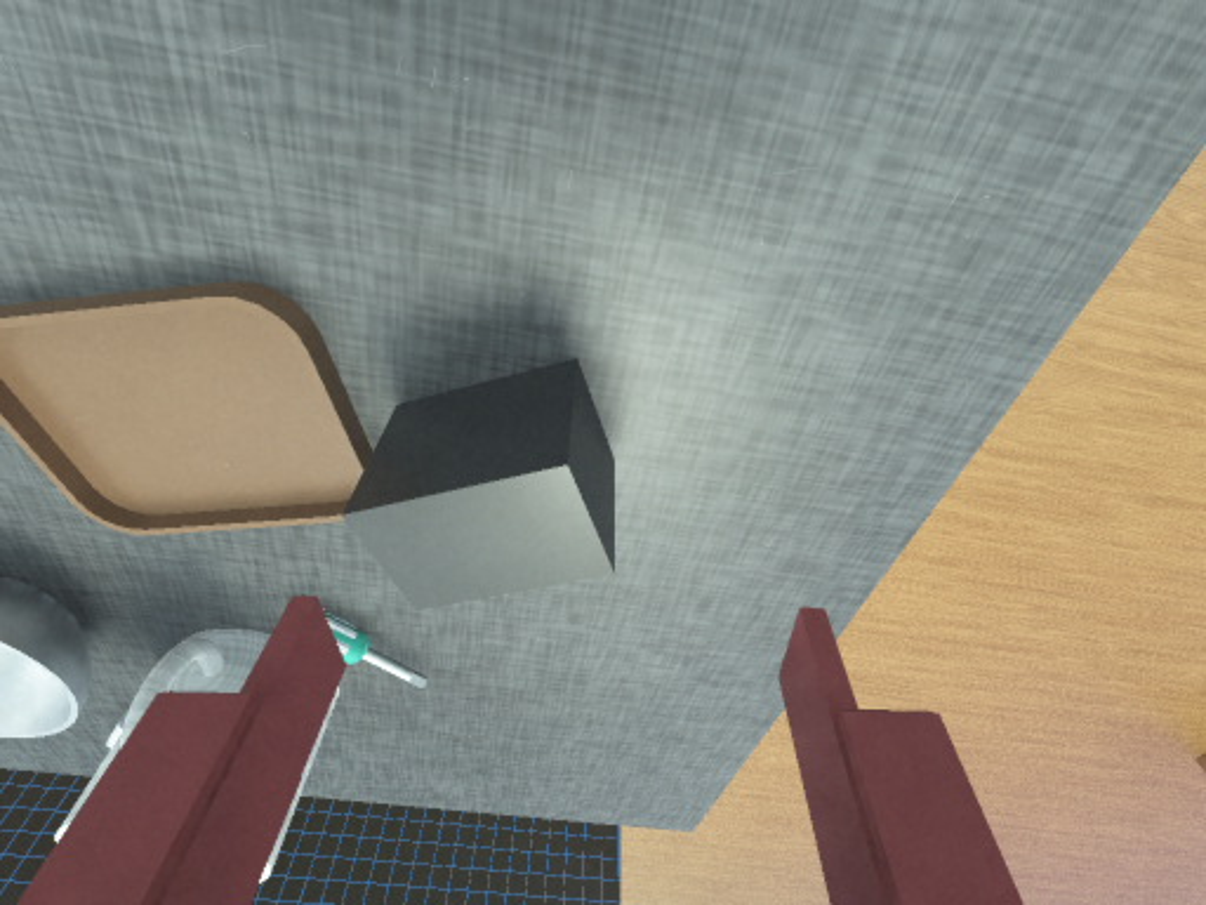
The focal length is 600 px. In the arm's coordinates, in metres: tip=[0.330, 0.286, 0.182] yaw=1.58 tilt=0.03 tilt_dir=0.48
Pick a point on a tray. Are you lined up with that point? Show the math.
Tray: at (182, 408)
Where the gripper would land: (582, 345)
Gap right in the image ~ -0.151 m
Gap up in the image ~ -0.027 m
Image right, in the arm's axes = (cos(yaw), sin(yaw)) = (cos(1.58), sin(1.58)) = (-0.009, 1.000)
Image up, in the arm's axes = (-sin(yaw), cos(yaw)) = (-1.000, -0.009)
Move = gap right * image right + gap up * image up = -0.151 * (-0.009, 1.000) + (-0.027) * (-1.000, -0.009) = (0.028, -0.151) m
Goal = tip + move = (0.330, 0.286) + (0.028, -0.151) = (0.358, 0.135) m
Length of the move = sqrt(0.028**2 + (-0.151)**2) = 0.154 m
Lined up (within 0.02 m)? 0.154 >= 0.02, so no
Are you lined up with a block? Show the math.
Block: at (491, 489)
Where the gripper would land: (582, 345)
Gap right in the image ~ -0.024 m
Gap up in the image ~ -0.015 m
Image right, in the arm's axes = (cos(yaw), sin(yaw)) = (cos(1.58), sin(1.58)) = (-0.009, 1.000)
Image up, in the arm's axes = (-sin(yaw), cos(yaw)) = (-1.000, -0.009)
Move = gap right * image right + gap up * image up = -0.024 * (-0.009, 1.000) + (-0.015) * (-1.000, -0.009) = (0.015, -0.024) m
Goal = tip + move = (0.330, 0.286) + (0.015, -0.024) = (0.345, 0.262) m
Length of the move = sqrt(0.015**2 + (-0.024)**2) = 0.028 m
Lined up (within 0.02 m)? 0.028 >= 0.02, so no
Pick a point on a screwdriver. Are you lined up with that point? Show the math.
Screwdriver: at (359, 649)
Where the gripper would land: (582, 345)
Gap right in the image ~ -0.117 m
Gap up in the image ~ -0.168 m
Image right, in the arm's axes = (cos(yaw), sin(yaw)) = (cos(1.58), sin(1.58)) = (-0.009, 1.000)
Image up, in the arm's axes = (-sin(yaw), cos(yaw)) = (-1.000, -0.009)
Move = gap right * image right + gap up * image up = -0.117 * (-0.009, 1.000) + (-0.168) * (-1.000, -0.009) = (0.169, -0.115) m
Goal = tip + move = (0.330, 0.286) + (0.169, -0.115) = (0.499, 0.171) m
Length of the move = sqrt(0.169**2 + (-0.115)**2) = 0.204 m
Lined up (within 0.02 m)? 0.204 >= 0.02, so no
